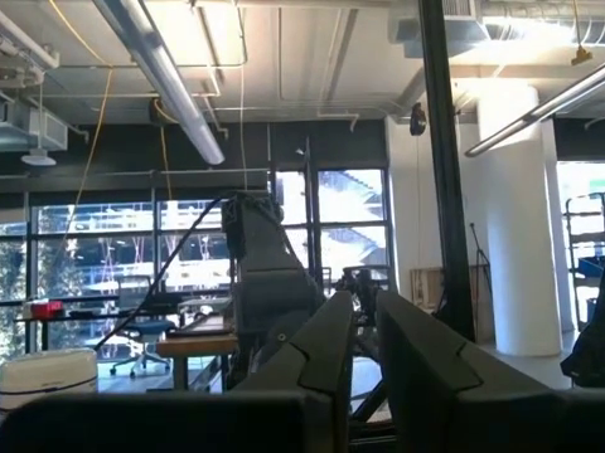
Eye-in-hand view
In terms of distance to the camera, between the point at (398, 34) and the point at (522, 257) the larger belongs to the point at (522, 257).
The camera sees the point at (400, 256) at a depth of 4.62 m.
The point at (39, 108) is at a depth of 4.19 m.
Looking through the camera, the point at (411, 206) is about 4.66 m away.
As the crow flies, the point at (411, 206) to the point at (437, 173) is 4.08 m.
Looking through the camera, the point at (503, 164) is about 4.18 m away.
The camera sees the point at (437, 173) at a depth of 0.71 m.
